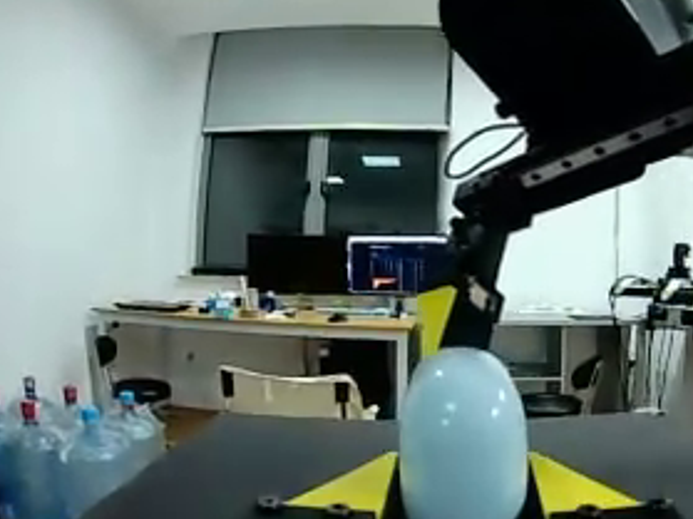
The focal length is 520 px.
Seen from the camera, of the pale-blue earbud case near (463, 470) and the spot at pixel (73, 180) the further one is the spot at pixel (73, 180).
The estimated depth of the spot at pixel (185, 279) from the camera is 3.19 metres.
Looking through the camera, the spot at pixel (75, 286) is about 2.40 metres away.
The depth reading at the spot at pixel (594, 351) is 2.53 metres.
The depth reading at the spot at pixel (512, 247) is 2.90 metres.
